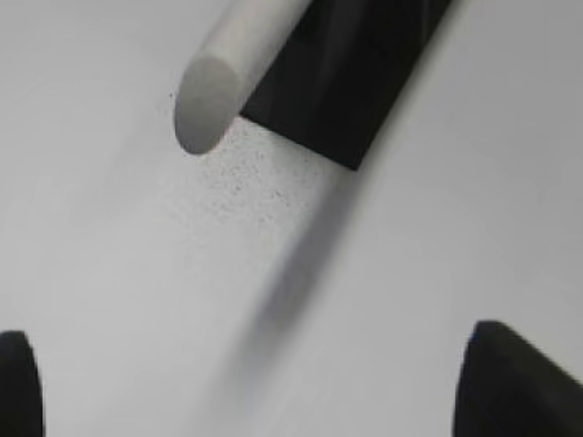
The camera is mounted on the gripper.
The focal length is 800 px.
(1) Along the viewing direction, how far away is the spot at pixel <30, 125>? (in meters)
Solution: 0.378 m
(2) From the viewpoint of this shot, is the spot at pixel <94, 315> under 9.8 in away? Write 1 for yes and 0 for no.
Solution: 0
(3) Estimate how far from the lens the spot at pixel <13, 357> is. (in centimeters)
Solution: 10.6 cm
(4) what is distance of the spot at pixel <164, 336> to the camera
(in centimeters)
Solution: 34.2 cm
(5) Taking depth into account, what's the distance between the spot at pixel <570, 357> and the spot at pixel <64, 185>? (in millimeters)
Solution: 238 mm
